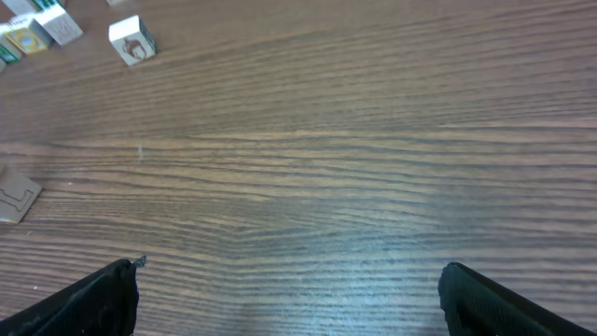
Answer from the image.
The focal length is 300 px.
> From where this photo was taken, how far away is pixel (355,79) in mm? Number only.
229
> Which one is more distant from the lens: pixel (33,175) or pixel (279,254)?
pixel (33,175)
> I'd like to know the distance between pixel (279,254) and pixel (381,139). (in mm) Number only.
96
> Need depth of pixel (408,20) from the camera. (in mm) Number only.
257
